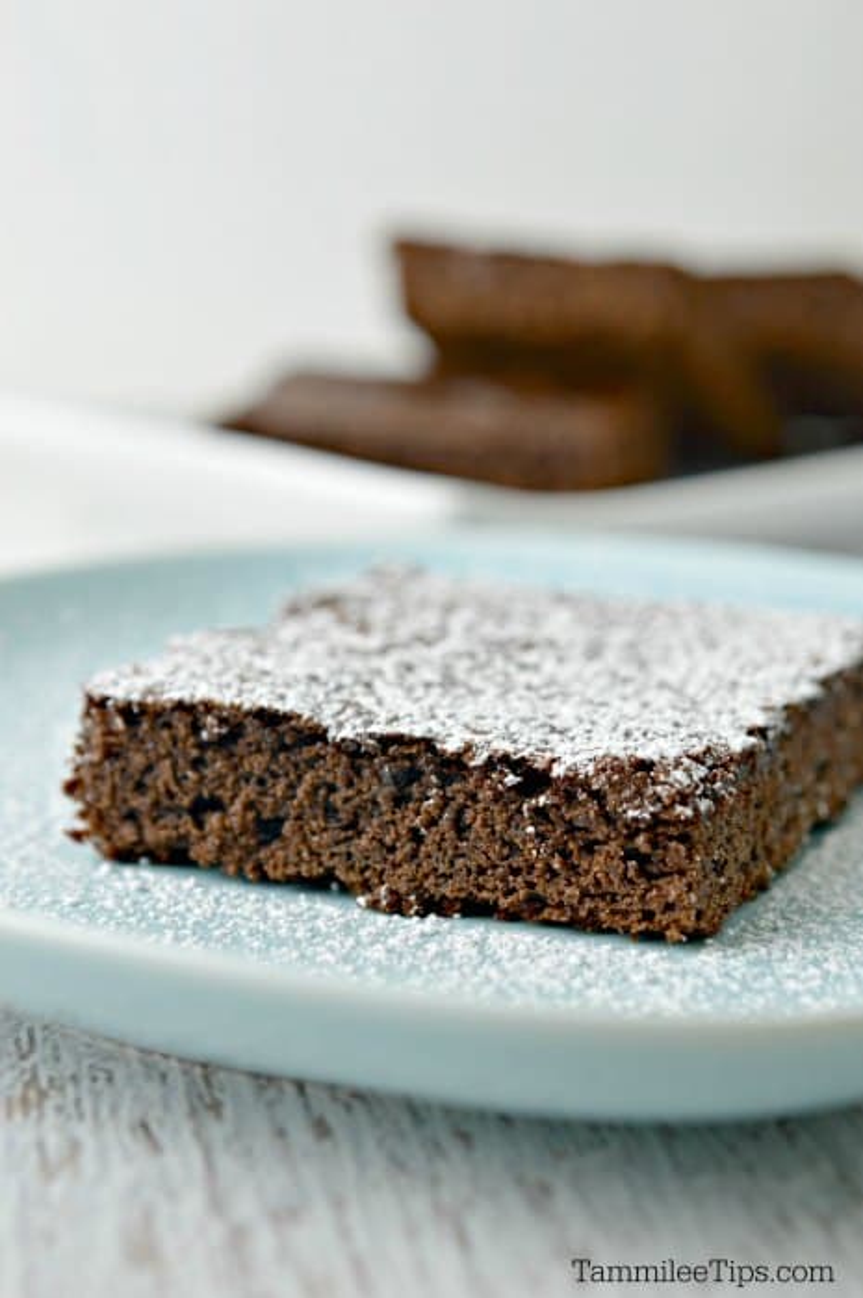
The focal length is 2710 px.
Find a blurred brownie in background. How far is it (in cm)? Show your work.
Location: (472, 429)
Endpoints: (231, 418), (665, 447)
Span in pixels = √((665 - 231)² + (447 - 418)²) = 435 px
Physical span ≈ 7.0 cm
Depth = focal length × physical span / span in pixels = 2710 × 7.0 / 435 = 43.6 cm
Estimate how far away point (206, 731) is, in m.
0.287
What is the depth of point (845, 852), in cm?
29.3
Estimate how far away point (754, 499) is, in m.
0.400
